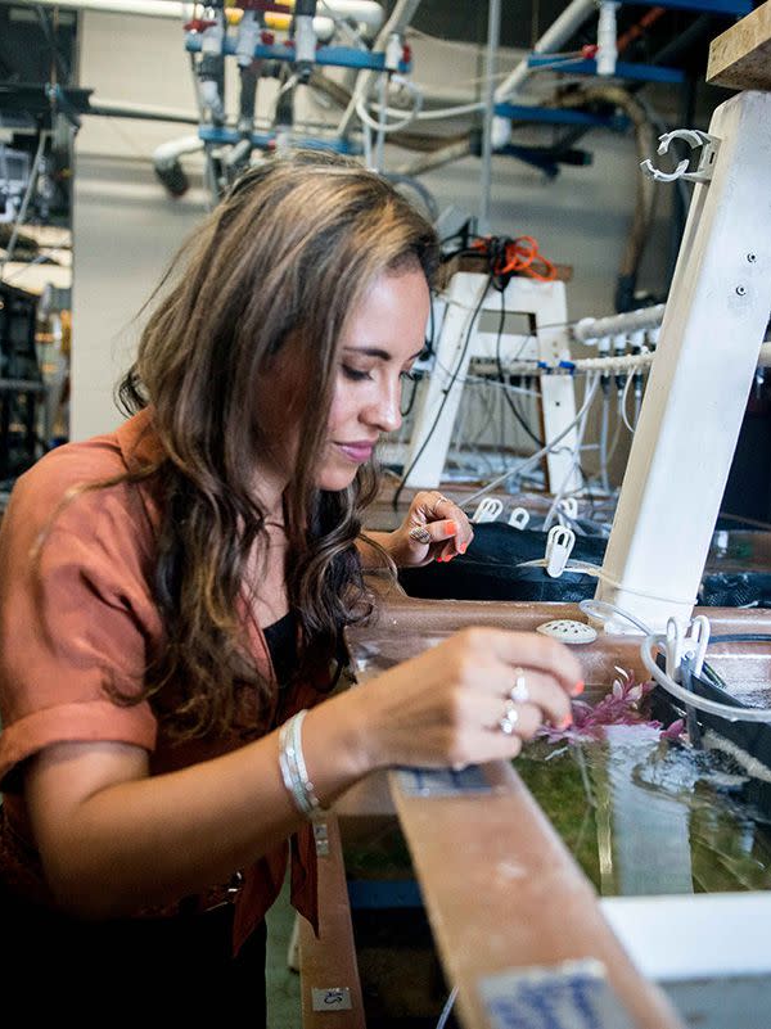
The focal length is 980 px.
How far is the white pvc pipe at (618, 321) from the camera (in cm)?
192.4
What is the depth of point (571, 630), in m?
1.027
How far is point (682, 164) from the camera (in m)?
1.068
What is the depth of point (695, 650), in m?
0.944
